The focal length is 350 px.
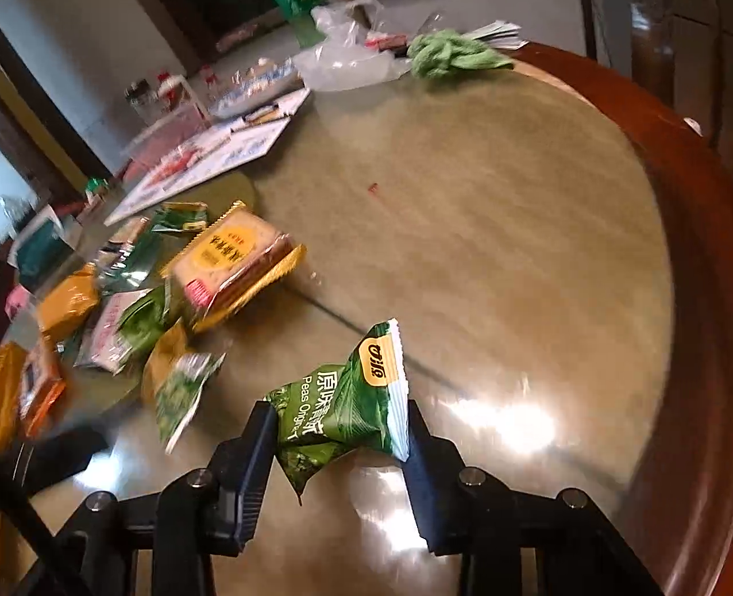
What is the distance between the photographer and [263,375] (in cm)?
19.2

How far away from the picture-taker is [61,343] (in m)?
0.23

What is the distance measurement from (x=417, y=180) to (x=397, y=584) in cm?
24.9

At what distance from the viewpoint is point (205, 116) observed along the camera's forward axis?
51.8 centimetres

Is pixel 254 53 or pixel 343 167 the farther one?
pixel 254 53

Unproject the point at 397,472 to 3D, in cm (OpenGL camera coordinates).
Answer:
(1.4, -7.3, -13.6)

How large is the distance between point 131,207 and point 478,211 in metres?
0.46

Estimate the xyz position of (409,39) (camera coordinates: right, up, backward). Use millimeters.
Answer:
(73, 386, -426)

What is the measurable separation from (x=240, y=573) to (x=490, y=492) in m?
0.13

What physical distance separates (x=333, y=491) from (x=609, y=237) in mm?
199

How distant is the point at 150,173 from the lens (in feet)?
1.63

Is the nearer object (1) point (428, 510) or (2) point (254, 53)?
(1) point (428, 510)

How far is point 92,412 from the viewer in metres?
0.20

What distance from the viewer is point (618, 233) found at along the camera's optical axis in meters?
0.17

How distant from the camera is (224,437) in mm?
174

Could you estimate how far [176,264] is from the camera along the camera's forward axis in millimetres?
219

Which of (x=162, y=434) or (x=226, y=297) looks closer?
(x=162, y=434)

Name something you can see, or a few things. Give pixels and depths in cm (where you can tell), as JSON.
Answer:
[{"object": "green cloth", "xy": [449, 54], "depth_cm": 31.6}, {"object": "yellow-green packet", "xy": [182, 381], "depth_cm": 14.6}, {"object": "yellow cracker pack", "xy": [231, 269], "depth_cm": 18.9}, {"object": "glossy round counter", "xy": [512, 252], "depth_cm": 18.6}, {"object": "clear plastic bag", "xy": [346, 60]}, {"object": "green pea packet", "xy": [346, 399], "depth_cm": 11.2}]
